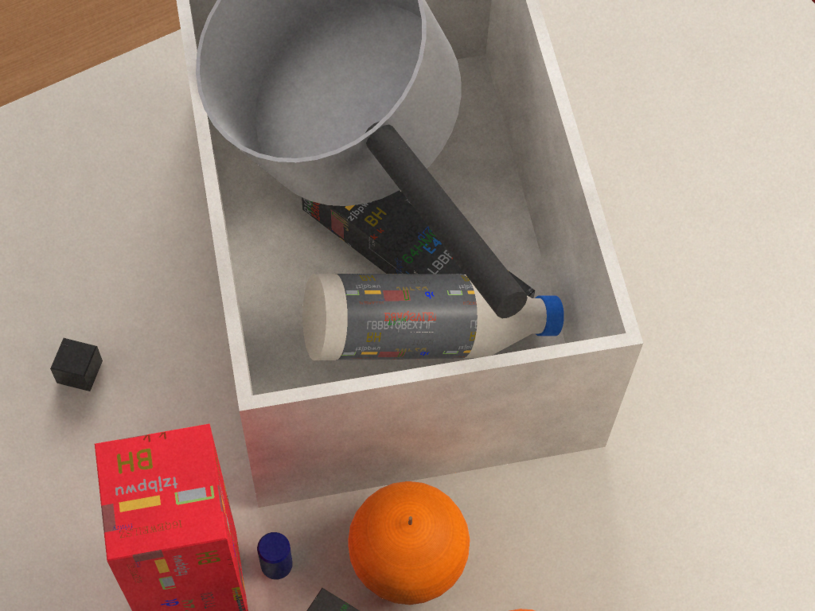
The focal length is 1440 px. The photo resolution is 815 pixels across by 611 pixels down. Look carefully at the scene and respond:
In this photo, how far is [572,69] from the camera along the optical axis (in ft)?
4.05

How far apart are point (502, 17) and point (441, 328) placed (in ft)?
0.94

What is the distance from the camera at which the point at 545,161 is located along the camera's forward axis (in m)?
1.07

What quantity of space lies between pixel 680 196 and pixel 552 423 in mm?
269

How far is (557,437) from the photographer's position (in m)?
1.03

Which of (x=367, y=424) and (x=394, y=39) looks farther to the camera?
(x=394, y=39)

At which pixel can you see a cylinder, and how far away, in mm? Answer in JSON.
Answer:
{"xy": [274, 555], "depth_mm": 984}

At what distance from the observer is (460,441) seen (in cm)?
100.4

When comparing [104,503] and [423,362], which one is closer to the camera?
[104,503]

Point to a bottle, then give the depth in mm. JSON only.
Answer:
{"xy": [414, 317], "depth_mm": 992}

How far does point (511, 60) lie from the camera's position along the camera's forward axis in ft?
3.73

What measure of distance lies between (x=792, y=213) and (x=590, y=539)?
1.091 feet

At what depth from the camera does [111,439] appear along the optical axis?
106.3cm

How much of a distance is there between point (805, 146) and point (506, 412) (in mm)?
405

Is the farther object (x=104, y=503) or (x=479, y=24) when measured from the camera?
(x=479, y=24)

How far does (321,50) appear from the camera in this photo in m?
1.09

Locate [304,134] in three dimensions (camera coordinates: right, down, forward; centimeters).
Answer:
(-7.7, -12.8, 107.5)

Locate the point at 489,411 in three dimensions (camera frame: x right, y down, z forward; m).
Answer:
(0.055, 0.072, 0.968)

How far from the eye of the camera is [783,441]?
3.525 ft
